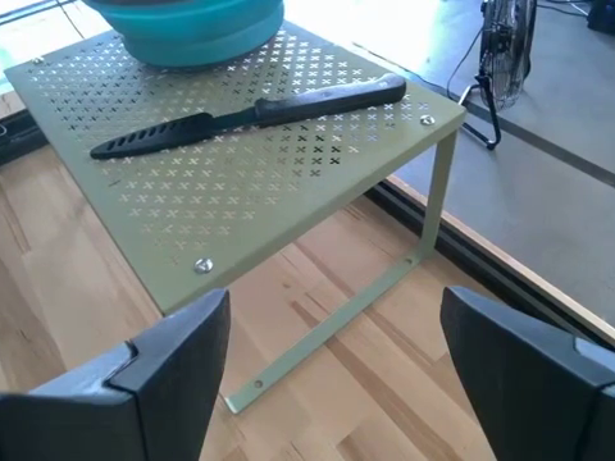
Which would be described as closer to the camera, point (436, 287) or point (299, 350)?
point (299, 350)

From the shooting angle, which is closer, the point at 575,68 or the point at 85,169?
the point at 85,169

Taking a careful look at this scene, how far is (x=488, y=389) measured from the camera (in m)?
0.084

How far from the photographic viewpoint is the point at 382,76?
0.988ft

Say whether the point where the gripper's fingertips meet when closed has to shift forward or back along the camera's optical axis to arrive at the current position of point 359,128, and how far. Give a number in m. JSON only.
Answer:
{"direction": "forward", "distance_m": 0.163}

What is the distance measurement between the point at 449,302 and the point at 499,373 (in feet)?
0.080

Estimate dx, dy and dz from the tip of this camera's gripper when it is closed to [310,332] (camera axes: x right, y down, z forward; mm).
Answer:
(-7, 67, 237)

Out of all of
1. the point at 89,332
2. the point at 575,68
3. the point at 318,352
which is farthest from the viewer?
the point at 575,68

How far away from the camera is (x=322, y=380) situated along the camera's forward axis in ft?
1.053

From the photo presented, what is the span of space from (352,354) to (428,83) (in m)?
1.983

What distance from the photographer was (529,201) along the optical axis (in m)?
1.551

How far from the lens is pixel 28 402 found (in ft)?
0.123

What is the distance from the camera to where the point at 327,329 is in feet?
1.137

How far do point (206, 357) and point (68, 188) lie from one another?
0.484 metres

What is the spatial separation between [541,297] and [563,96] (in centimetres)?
202.8

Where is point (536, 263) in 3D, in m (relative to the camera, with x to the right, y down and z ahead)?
(0.763, 0.109, 1.379)

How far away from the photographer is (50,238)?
0.434 m

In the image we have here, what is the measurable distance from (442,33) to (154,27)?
8.021ft

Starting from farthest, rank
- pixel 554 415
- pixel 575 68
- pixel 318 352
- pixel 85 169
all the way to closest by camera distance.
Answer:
pixel 575 68 > pixel 318 352 > pixel 85 169 > pixel 554 415

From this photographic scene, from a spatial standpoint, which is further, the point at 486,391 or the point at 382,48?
the point at 382,48

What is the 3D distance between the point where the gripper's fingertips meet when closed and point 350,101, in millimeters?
203

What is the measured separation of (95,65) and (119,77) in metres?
0.037

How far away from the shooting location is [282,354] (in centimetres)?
33.6

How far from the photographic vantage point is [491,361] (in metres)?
0.083

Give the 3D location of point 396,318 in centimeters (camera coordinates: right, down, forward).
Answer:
(7.5, 7.4, 35.0)

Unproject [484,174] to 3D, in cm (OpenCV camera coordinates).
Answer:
(70.7, -22.2, 165.0)

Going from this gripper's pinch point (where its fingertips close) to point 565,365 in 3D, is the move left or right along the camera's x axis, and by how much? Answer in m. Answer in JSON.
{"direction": "right", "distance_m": 0.031}
